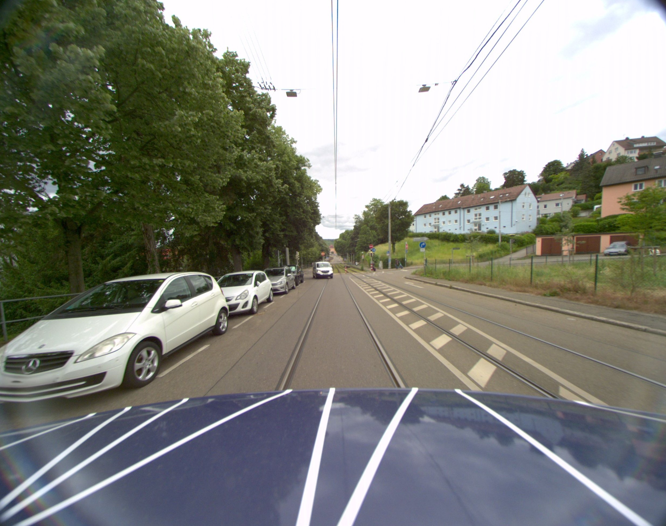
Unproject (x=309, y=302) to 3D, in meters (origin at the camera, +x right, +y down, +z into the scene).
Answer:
(-1.04, 1.76, 10.83)

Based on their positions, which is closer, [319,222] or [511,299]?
[511,299]

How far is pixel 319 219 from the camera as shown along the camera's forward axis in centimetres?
2533

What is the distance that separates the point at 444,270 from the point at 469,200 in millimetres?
58400

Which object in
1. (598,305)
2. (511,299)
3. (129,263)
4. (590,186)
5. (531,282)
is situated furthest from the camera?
(590,186)

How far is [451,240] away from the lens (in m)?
57.1

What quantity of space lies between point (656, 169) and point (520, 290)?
180ft

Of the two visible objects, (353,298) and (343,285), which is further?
(343,285)

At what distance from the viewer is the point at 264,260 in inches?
1081

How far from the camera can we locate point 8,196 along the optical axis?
4.46 m

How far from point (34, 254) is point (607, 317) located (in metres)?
32.3

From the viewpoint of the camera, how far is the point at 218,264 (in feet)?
77.4

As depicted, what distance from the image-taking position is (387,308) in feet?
28.0

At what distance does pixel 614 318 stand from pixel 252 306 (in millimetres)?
10289

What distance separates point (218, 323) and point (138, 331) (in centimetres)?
247

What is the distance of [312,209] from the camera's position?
2477 cm

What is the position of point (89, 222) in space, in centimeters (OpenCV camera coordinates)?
(-691, -113, 696)

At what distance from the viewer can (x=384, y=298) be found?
1072 cm

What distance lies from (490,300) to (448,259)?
106 ft

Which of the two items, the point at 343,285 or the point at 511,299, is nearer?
the point at 511,299

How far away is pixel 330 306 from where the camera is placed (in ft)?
30.8

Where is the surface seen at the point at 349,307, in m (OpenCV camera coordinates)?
(0.61, 1.61, 8.88)

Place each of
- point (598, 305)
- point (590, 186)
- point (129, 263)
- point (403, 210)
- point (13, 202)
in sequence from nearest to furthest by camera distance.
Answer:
point (13, 202)
point (598, 305)
point (129, 263)
point (403, 210)
point (590, 186)
